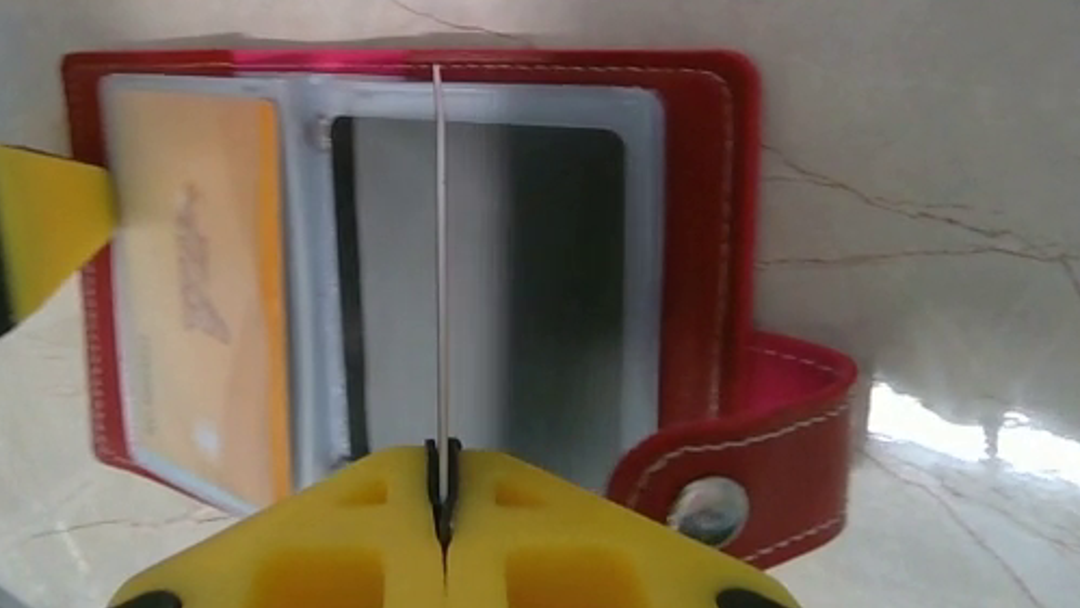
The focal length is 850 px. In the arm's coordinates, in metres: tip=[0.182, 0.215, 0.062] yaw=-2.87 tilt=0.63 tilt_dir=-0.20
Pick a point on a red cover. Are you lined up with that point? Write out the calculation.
Red cover: at (741, 435)
Spot straight below the gripper: (608, 355)
Error right in the image ≈ 0.025 m
Error up in the image ≈ 0.003 m
Image right, in the arm's axes = (cos(yaw), sin(yaw)) = (cos(-2.87), sin(-2.87)) = (-0.963, -0.268)
Image up, in the arm's axes = (-sin(yaw), cos(yaw)) = (0.268, -0.963)
Move = error right × image right + error up × image up = 0.025 × (-0.963, -0.268) + 0.003 × (0.268, -0.963) = (-0.023, -0.010) m
Target = tip + move = (0.182, 0.215) + (-0.023, -0.010) = (0.159, 0.205) m
Length of the move = √((-0.023)² + (-0.010)²) = 0.025 m
Lined up (within 0.02 m)? 0.025 ≥ 0.02, so no
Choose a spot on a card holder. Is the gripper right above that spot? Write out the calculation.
Card holder: at (775, 381)
Spot straight below the gripper: (608, 355)
Error right in the image ≈ 0.024 m
Error up in the image ≈ 0.000 m
Image right, in the arm's axes = (cos(yaw), sin(yaw)) = (cos(-2.87), sin(-2.87)) = (-0.963, -0.268)
Image up, in the arm's axes = (-sin(yaw), cos(yaw)) = (0.268, -0.963)
Move = error right × image right + error up × image up = 0.024 × (-0.963, -0.268) + 0.000 × (0.268, -0.963) = (-0.023, -0.006) m
Target = tip + move = (0.182, 0.215) + (-0.023, -0.006) = (0.159, 0.209) m
Length of the move = √((-0.023)² + (-0.006)²) = 0.024 m
Lined up (within 0.02 m)? 0.024 ≥ 0.02, so no
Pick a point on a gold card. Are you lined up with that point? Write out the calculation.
Gold card: at (193, 159)
Spot straight below the gripper: (608, 355)
Error right in the image ≈ -0.089 m
Error up in the image ≈ 0.024 m
Image right, in the arm's axes = (cos(yaw), sin(yaw)) = (cos(-2.87), sin(-2.87)) = (-0.963, -0.268)
Image up, in the arm's axes = (-sin(yaw), cos(yaw)) = (0.268, -0.963)
Move = error right × image right + error up × image up = -0.089 × (-0.963, -0.268) + 0.024 × (0.268, -0.963) = (0.092, 0.001) m
Target = tip + move = (0.182, 0.215) + (0.092, 0.001) = (0.274, 0.216) m
Length of the move = √(0.092² + 0.001²) = 0.092 m
Lined up (within 0.02 m)? 0.092 ≥ 0.02, so no
